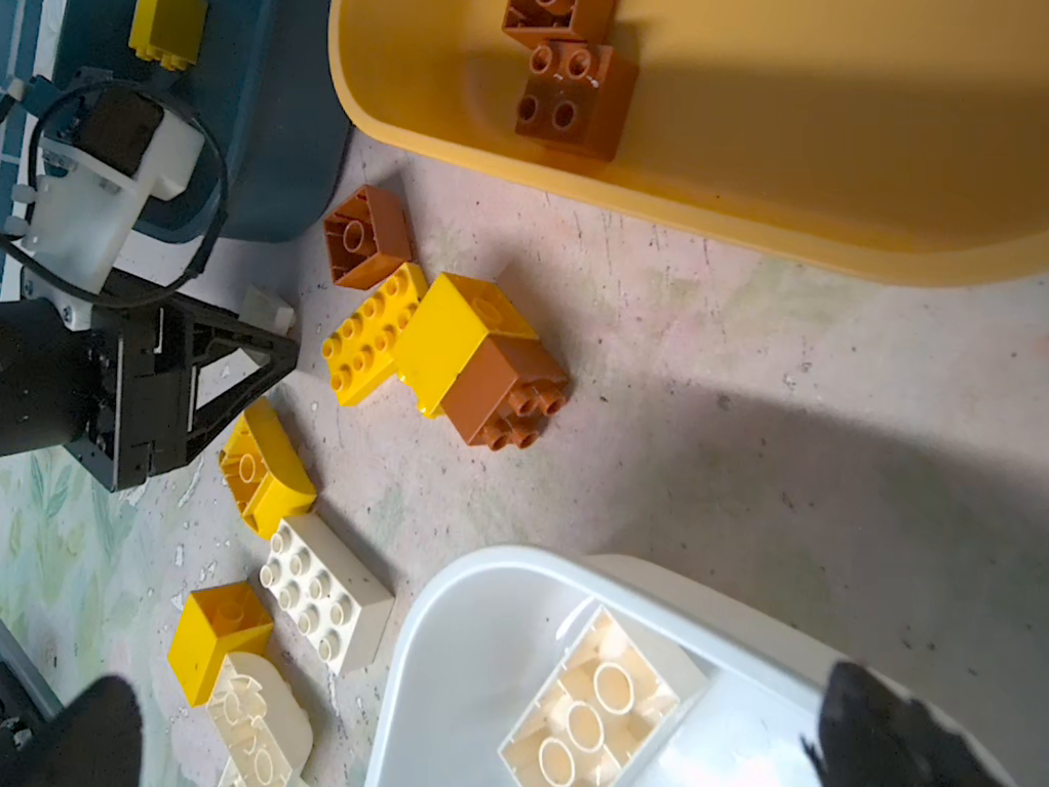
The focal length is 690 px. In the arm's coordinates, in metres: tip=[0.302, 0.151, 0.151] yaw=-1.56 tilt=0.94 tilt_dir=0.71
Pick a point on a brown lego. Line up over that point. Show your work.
Brown lego: at (366, 236)
Going straight down, the gripper lands at: (691, 610)
Gap right in the image ≈ -0.154 m
Gap up in the image ≈ 0.119 m
Image right, in the arm's axes = (cos(yaw), sin(yaw)) = (cos(-1.56), sin(-1.56)) = (0.011, -1.000)
Image up, in the arm's axes = (-sin(yaw), cos(yaw)) = (1.000, 0.011)
Move = gap right × image right + gap up × image up = -0.154 × (0.011, -1.000) + 0.119 × (1.000, 0.011) = (0.117, 0.155) m
Goal = tip + move = (0.302, 0.151) + (0.117, 0.155) = (0.419, 0.306) m
Distance to move = √(0.117² + 0.155²) = 0.194 m
Lined up to begin with (within 0.02 m)? 0.194 ≥ 0.02, so no
